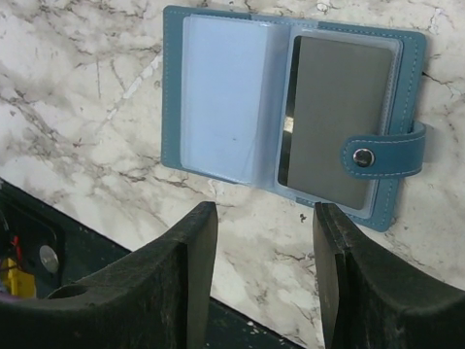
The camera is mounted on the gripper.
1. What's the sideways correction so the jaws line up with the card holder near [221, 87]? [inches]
left by 1.2 in
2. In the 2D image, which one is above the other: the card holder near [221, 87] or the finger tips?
the card holder near [221, 87]
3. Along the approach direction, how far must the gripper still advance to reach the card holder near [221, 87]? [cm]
11.1 cm
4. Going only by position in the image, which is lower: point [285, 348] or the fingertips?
point [285, 348]
